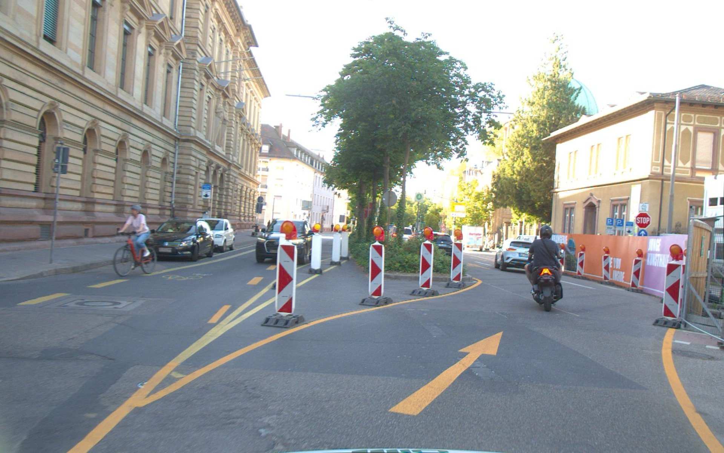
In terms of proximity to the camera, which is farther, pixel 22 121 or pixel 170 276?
pixel 22 121

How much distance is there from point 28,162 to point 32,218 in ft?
5.32

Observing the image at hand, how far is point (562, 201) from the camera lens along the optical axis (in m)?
49.7

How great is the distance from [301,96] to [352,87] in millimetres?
15218

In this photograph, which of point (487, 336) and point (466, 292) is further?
point (466, 292)

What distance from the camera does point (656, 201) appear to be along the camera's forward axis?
37.7 m

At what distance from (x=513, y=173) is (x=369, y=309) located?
46.6 m

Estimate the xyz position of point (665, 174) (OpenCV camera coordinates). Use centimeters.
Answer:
(1838, -282, 3758)

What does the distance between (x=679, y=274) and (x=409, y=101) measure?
31.9 ft

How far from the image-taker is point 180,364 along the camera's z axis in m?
6.44

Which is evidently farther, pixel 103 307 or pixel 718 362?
pixel 103 307

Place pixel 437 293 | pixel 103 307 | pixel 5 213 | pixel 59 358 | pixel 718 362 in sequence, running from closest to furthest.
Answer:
pixel 59 358
pixel 718 362
pixel 103 307
pixel 437 293
pixel 5 213

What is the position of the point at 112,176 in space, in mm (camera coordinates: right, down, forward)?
(-10654, -1838, 25372)

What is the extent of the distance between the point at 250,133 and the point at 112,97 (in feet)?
129

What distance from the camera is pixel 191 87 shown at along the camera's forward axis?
3553 cm

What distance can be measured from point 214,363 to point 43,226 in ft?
51.9

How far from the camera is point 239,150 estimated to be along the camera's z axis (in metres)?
59.5

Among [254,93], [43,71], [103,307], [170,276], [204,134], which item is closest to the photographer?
[103,307]

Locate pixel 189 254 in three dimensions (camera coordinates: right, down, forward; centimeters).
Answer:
(-629, 107, 2150)

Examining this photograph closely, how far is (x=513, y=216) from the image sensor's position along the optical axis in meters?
69.1

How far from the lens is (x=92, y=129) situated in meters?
23.1

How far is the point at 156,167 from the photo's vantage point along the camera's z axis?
31.8m

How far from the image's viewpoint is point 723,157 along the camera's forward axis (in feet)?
125
